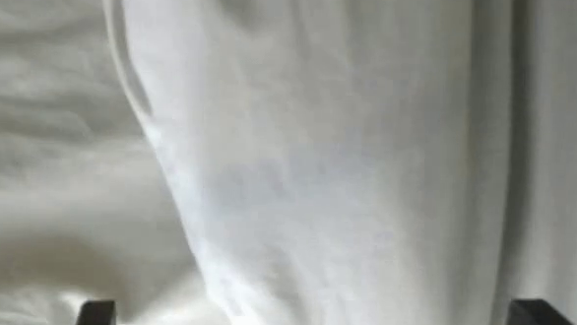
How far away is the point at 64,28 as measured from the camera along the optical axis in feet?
0.51

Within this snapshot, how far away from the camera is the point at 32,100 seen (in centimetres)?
15.9

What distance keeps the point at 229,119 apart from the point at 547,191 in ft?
0.25

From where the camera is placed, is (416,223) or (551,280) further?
(551,280)

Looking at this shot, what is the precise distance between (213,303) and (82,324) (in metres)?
0.04

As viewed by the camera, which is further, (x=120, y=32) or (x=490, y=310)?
(x=490, y=310)

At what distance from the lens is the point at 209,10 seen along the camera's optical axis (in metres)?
0.14

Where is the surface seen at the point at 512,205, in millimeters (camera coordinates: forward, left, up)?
(173, -50, -10)

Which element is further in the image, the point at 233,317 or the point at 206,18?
the point at 233,317

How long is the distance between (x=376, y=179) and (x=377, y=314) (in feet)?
0.11

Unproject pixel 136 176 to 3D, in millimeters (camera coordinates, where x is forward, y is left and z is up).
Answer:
(165, 35, -3)

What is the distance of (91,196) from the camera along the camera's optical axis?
0.17 m

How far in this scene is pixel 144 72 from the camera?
5.88 inches

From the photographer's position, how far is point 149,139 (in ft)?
0.51

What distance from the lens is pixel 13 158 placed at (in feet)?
0.53

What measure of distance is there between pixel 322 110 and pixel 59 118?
6.0cm

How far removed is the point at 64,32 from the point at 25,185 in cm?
3.6

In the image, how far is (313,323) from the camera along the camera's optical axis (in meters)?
0.17

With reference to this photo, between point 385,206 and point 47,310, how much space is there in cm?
8.3

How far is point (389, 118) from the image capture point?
147mm

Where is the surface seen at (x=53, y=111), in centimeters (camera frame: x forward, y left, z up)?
(16.0, 5.3, 1.2)
